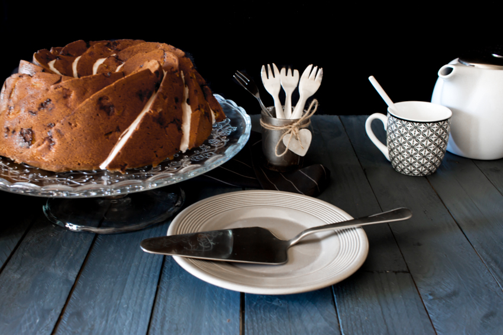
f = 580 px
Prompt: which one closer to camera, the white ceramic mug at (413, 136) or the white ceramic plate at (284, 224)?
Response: white ceramic plate

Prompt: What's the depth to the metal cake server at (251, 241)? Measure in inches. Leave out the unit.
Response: 22.0

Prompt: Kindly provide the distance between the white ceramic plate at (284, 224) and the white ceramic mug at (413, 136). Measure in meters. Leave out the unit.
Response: 0.232

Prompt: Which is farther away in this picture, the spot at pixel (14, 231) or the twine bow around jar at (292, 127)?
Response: twine bow around jar at (292, 127)

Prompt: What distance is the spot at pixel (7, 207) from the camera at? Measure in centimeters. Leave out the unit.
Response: 65.6

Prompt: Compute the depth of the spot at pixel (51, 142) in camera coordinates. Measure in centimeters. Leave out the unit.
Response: 57.8

